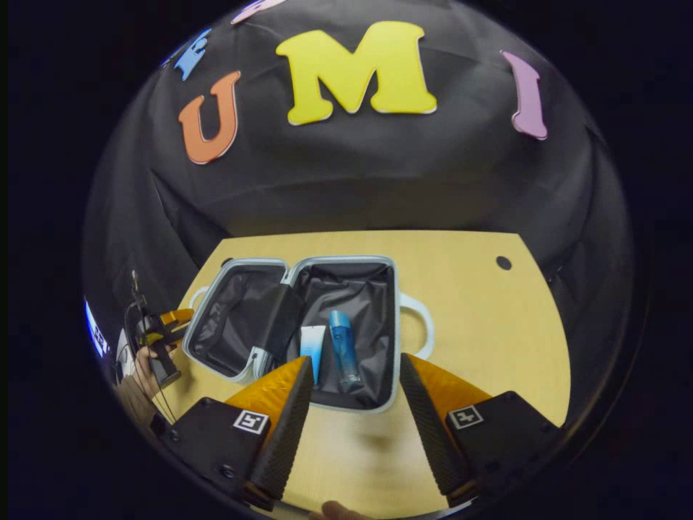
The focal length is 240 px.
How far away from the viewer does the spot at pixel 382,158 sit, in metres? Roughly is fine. It's roughly 0.57 metres from the lens.
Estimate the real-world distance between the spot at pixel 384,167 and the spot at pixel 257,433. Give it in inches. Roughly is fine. It's about 25 inches.
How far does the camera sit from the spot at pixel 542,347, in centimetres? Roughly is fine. About 33 centimetres from the camera.
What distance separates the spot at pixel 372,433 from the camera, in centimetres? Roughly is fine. 29 centimetres, roughly.
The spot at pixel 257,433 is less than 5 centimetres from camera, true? no
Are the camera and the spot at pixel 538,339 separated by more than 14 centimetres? yes
